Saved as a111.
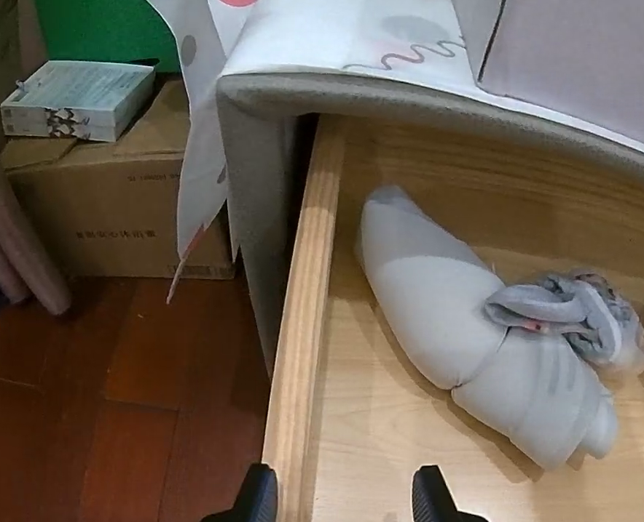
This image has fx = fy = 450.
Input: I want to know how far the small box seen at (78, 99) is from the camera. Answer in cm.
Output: Around 49.1 cm
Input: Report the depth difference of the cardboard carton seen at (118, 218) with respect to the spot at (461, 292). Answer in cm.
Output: Around 33.0 cm
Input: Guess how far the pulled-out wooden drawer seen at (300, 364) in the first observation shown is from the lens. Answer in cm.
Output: Around 16.2 cm
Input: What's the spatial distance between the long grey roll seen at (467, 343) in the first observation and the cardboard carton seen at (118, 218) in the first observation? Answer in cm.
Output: Around 48.8 cm
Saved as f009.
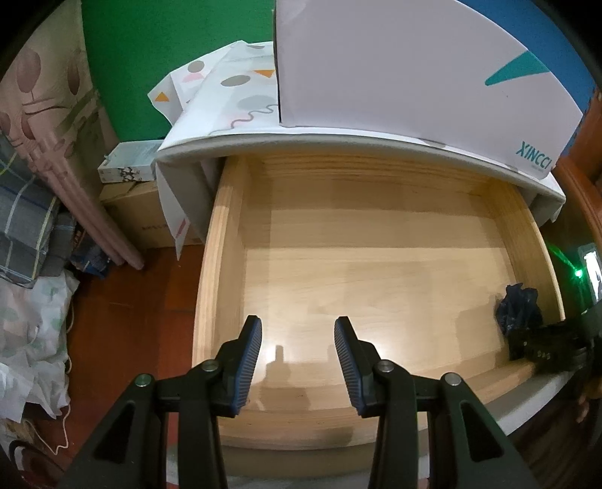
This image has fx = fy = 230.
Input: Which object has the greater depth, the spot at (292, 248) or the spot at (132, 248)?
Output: The spot at (132, 248)
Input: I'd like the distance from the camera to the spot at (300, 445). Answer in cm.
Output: Around 11.4 cm
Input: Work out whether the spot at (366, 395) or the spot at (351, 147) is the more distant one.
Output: The spot at (351, 147)
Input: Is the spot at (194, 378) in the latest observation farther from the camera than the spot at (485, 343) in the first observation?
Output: No
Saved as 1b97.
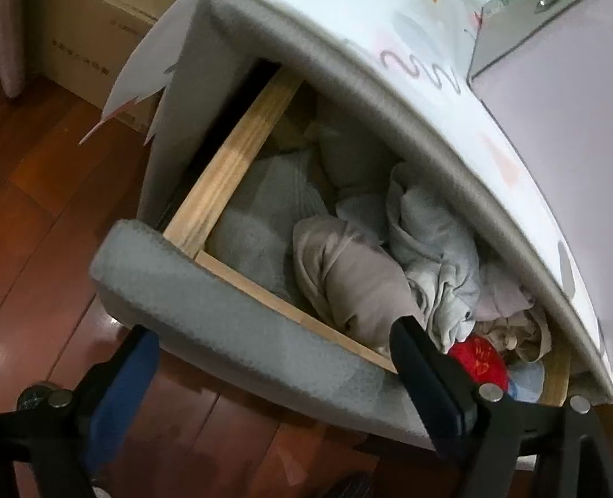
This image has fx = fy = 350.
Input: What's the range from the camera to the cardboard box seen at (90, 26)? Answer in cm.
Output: Around 32.4 cm
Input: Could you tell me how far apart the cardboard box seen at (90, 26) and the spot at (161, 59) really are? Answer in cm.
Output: Around 34.4 cm
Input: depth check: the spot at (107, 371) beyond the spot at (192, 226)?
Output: No
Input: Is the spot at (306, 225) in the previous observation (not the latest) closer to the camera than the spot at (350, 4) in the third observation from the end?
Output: No
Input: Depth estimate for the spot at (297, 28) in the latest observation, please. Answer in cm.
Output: Around 9.4 cm
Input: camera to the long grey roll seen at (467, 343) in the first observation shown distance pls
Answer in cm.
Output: Around 20.8 cm
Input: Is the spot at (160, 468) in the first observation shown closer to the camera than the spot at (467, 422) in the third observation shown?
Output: No
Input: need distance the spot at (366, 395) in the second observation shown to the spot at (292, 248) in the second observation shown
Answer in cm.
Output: Around 20.3 cm
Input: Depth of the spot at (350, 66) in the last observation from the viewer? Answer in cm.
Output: Around 10.1 cm
